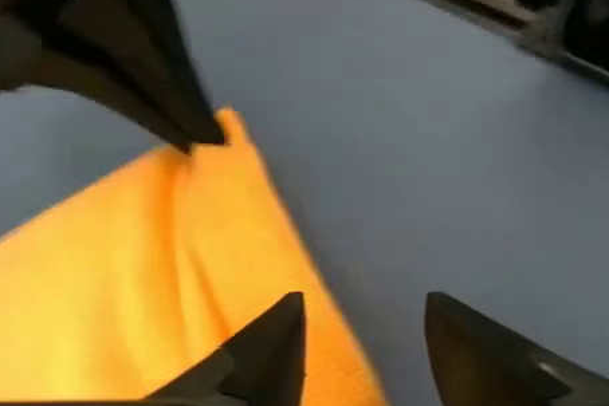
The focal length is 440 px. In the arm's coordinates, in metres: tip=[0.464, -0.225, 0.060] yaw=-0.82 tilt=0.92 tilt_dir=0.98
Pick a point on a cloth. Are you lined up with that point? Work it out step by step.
Cloth: at (103, 296)
Going straight down, the gripper lands at: (395, 362)
Error right in the image ≈ -0.111 m
Error up in the image ≈ 0.028 m
Image right, in the arm's axes = (cos(yaw), sin(yaw)) = (cos(-0.82), sin(-0.82)) = (0.682, -0.731)
Image up, in the arm's axes = (-sin(yaw), cos(yaw)) = (0.731, 0.682)
Move = error right × image right + error up × image up = -0.111 × (0.682, -0.731) + 0.028 × (0.731, 0.682) = (-0.055, 0.100) m
New position = tip + move = (0.464, -0.225) + (-0.055, 0.100) = (0.409, -0.125) m
Distance to move = √((-0.055)² + 0.100²) = 0.114 m
Lined up (within 0.02 m)? 0.114 ≥ 0.02, so no
